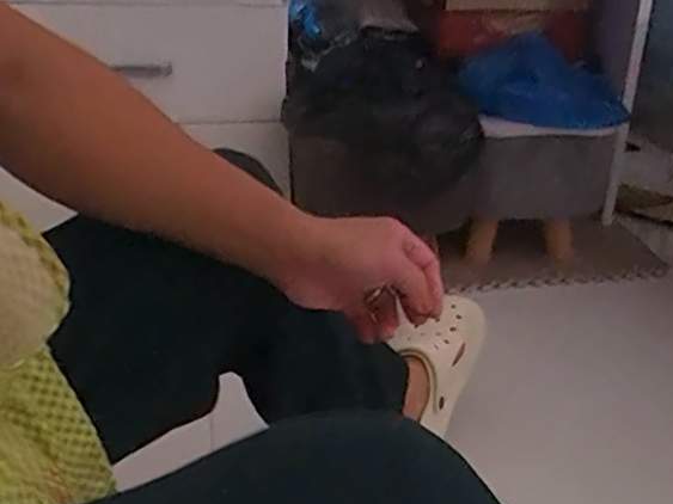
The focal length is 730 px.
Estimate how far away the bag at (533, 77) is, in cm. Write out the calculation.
Edge pixels: (459, 84), (607, 84)
Actual span ~ 23.8 cm
Apparent span = 607 - 459 = 148 px
Depth = focal length * actual span / apparent span = 730 * 23.8 / 148 = 117.4 cm
